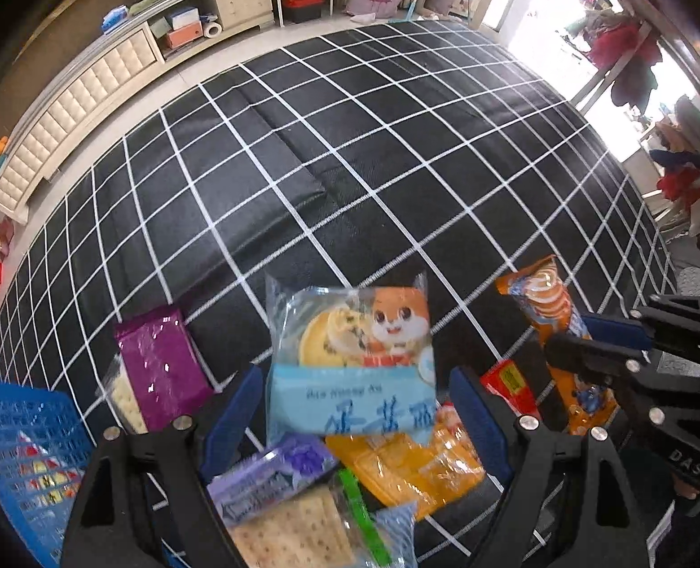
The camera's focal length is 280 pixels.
the spot at pixel (255, 361) distance to camera = 0.152m
the yellow-orange packet at (408, 465) z-depth = 0.134m
estimated 3D distance, the light blue squirrel-print snack packet at (350, 349) to the red packet at (507, 385) = 0.109m
d(the white grid at (395, 147), the purple packet at (159, 367)) = 0.223m
distance to the spot at pixel (361, 275) minus distance to the light blue squirrel-print snack packet at (350, 349) = 0.045m
